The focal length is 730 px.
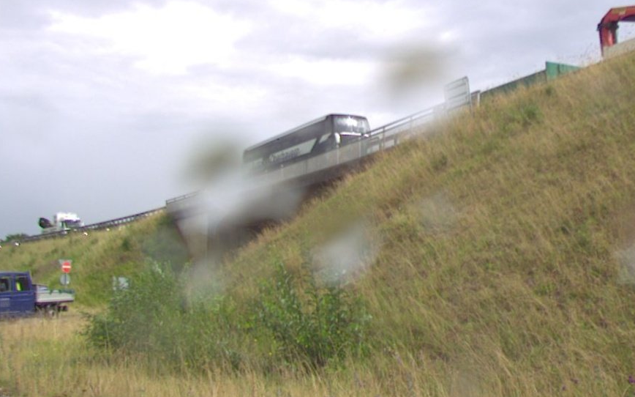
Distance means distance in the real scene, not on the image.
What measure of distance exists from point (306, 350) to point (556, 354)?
333cm

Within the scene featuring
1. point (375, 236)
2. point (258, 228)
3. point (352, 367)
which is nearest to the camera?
point (352, 367)

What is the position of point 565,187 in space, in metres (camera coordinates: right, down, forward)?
(4.07, -0.18, 11.62)

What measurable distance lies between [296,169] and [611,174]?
2831 cm

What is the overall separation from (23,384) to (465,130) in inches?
486

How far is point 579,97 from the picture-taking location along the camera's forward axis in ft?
52.0

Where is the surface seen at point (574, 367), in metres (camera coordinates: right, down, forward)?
(2.60, 1.65, 7.05)

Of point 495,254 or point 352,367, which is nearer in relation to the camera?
point 352,367

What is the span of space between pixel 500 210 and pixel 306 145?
3108cm

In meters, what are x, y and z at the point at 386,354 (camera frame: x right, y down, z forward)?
(0.88, 1.92, 9.12)

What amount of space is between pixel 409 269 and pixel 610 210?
3.40m

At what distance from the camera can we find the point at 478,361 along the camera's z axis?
7.92 metres

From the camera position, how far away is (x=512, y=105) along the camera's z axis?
63.8ft

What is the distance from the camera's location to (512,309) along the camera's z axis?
8834mm

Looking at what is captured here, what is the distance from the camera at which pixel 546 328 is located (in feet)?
26.1

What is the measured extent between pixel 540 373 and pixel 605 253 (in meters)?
2.53

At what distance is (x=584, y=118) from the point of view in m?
13.9

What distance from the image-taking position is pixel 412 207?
15.5 metres

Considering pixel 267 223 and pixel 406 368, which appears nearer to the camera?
pixel 406 368

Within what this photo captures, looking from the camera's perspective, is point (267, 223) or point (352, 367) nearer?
point (352, 367)

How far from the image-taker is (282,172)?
40387 millimetres

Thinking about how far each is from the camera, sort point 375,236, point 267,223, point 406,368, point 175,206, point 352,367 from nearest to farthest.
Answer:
point 406,368
point 352,367
point 375,236
point 267,223
point 175,206

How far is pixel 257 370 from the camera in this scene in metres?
10.1
